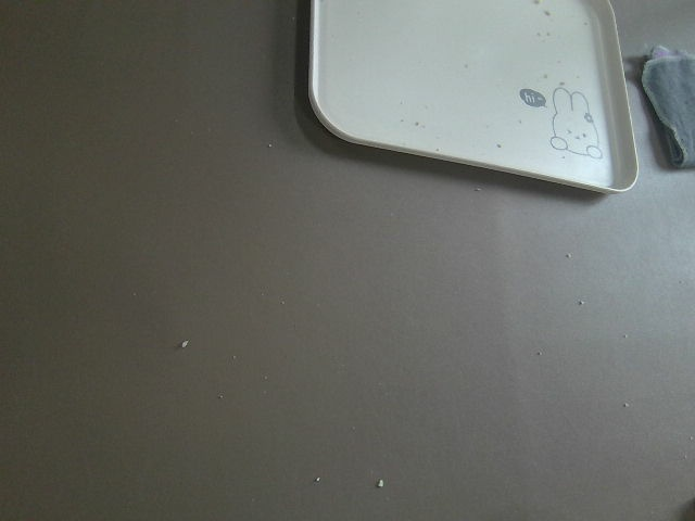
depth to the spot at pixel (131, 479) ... 25 centimeters
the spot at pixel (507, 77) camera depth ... 42 centimeters
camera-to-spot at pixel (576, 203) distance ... 42 centimeters
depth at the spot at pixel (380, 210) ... 35 centimeters
